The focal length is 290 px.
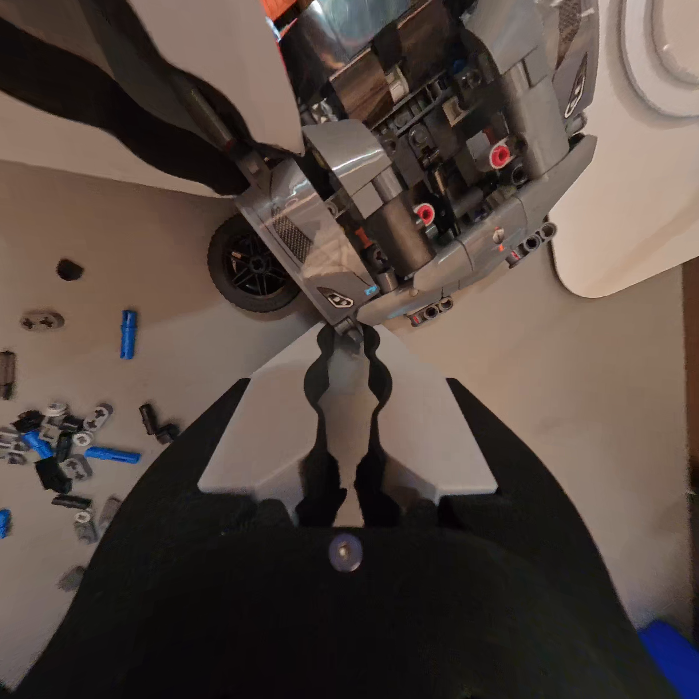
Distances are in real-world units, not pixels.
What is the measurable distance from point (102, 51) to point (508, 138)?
0.390ft

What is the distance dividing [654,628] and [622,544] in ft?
0.42

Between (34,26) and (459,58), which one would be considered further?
(459,58)

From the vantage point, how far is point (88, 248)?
13.1 cm

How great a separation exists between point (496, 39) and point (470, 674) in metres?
0.14

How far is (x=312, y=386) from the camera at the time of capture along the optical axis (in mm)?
96

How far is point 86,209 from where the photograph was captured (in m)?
0.13

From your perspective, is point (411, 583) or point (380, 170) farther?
point (380, 170)

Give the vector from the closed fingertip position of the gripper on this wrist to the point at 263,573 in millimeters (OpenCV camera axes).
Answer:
(-14, 51, -106)

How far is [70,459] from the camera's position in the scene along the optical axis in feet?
0.50

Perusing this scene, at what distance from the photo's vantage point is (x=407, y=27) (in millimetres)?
86

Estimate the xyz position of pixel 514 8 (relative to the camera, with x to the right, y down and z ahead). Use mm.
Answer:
(46, -95, 82)

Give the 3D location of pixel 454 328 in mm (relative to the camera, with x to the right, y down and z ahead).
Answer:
(59, -12, 165)

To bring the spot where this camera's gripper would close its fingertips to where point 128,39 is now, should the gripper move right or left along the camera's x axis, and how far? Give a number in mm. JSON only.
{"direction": "left", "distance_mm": 62}

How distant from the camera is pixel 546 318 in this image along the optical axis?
170mm

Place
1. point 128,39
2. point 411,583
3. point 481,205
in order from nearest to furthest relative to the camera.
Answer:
point 411,583, point 128,39, point 481,205

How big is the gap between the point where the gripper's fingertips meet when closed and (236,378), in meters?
0.07

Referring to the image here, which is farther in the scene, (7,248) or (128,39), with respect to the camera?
(7,248)

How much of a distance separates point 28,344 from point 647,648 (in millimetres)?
523

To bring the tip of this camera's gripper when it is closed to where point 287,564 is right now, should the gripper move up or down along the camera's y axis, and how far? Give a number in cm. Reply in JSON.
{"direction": "down", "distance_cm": 5.0}

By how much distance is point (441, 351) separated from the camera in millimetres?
168

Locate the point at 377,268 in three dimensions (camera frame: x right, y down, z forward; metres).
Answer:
(0.011, -0.032, 0.115)

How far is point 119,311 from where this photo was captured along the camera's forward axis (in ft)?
0.46

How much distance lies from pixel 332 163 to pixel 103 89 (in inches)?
2.13

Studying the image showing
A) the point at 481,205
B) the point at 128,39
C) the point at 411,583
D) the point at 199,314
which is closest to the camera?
the point at 411,583

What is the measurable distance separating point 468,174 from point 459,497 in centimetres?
11.2

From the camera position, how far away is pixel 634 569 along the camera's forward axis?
253mm
